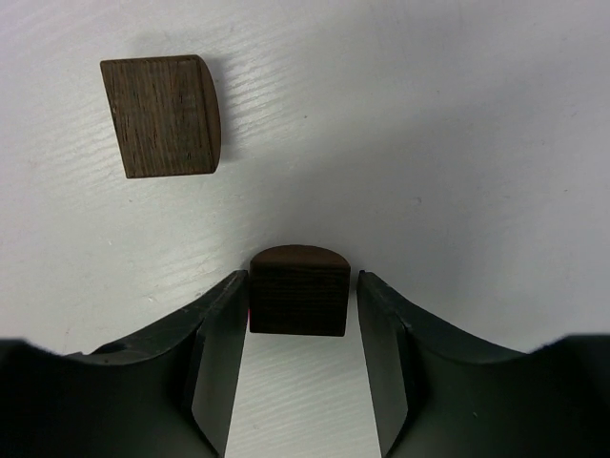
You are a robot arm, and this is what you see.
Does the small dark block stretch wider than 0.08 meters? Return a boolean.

false

